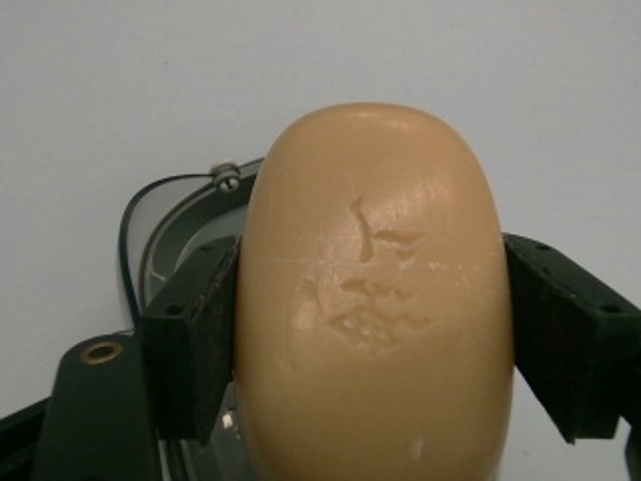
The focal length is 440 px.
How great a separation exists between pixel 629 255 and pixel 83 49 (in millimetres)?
304

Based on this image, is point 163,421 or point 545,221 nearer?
point 163,421

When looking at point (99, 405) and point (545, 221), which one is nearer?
point (99, 405)

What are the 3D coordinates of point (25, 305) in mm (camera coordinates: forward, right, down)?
(168, -115, 25)

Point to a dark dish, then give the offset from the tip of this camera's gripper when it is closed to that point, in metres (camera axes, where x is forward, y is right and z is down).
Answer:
(189, 215), offset (0.038, -0.056, -0.016)

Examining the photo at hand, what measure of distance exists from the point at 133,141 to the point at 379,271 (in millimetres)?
178

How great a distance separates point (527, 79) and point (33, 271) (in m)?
0.280

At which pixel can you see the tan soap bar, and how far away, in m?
(375, 301), 0.075 m

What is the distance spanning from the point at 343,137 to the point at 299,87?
6.58 inches

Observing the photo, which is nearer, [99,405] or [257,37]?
[99,405]

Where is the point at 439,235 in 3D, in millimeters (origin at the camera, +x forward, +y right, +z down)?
(79, 22, -1)

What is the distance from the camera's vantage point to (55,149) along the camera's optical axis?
0.675ft

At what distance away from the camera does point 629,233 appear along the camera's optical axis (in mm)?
212

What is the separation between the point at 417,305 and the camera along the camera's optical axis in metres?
0.075

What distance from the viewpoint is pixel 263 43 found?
25.7 cm

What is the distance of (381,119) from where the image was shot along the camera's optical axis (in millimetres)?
90

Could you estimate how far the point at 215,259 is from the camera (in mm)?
86

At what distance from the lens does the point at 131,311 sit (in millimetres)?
166

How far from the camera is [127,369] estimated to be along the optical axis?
0.062m
